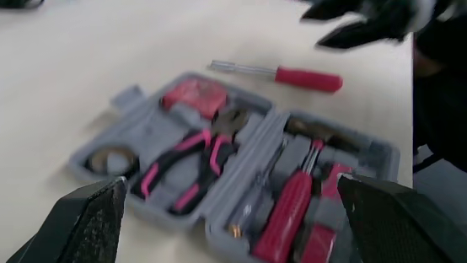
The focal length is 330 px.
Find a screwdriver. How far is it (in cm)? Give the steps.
Position in the image: (316, 81)
Edge pixels: (211, 64), (341, 84)
Span in pixels = sqrt((341 - 211)**2 + (84 - 64)**2) = 132 px
Actual span ~ 17.2 cm
Depth = focal length * actual span / span in pixels = 330 * 17.2 / 132 = 43.0 cm
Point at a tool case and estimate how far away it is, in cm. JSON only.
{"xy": [149, 128], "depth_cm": 32.5}
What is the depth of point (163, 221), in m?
0.243
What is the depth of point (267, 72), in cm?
45.0
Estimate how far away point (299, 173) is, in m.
0.286
